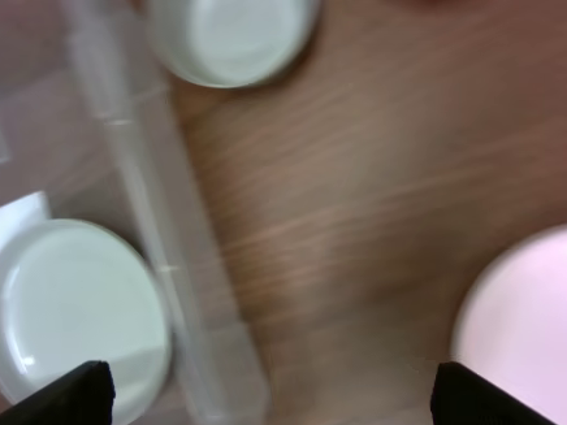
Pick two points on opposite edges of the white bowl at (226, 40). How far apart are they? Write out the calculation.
Real size: about 11.4 cm
Opposite edges: (154, 44), (303, 44)
Size in pixels = 303 - 154 = 149 px
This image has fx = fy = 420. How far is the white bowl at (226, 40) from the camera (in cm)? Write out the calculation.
Distance from the camera = focal length * real size / size in pixels = 420 * 11.4 / 149 = 32.1 cm
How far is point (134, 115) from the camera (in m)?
0.361
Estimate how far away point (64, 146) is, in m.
0.376
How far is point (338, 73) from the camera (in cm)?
32.3
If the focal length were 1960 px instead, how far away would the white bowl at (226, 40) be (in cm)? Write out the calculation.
Distance from the camera = focal length * real size / size in pixels = 1960 * 11.4 / 149 = 150.0 cm
